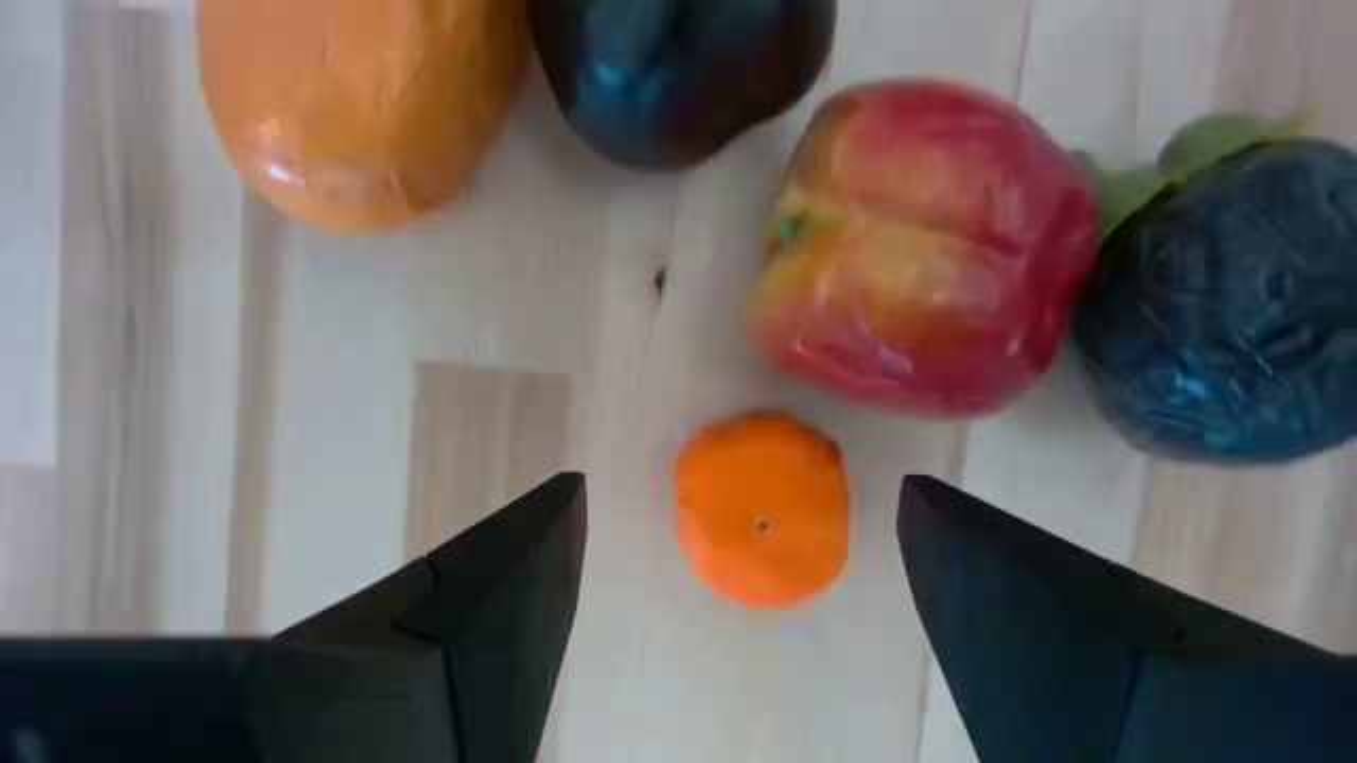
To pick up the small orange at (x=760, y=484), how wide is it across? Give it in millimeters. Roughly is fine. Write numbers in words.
Thirty-six millimetres
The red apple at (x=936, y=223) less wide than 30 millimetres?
No
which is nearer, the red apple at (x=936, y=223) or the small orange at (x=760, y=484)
The red apple
